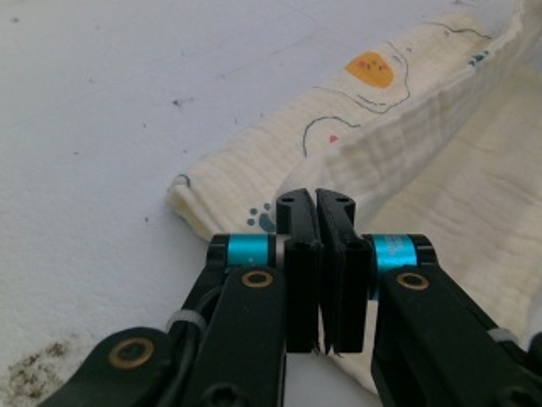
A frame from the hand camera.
Question: Of point (83, 275) and point (80, 139), which has the smaller depth? Use a full sentence.
Answer: Of point (83, 275) and point (80, 139), the lower depth value goes to point (83, 275).

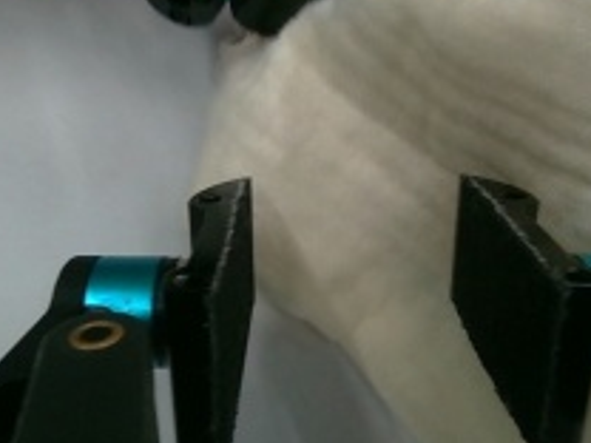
Question: Of point (353, 370) and point (75, 140), which has the smaller depth? Use a full sentence.
Answer: Of point (353, 370) and point (75, 140), the lower depth value goes to point (353, 370).

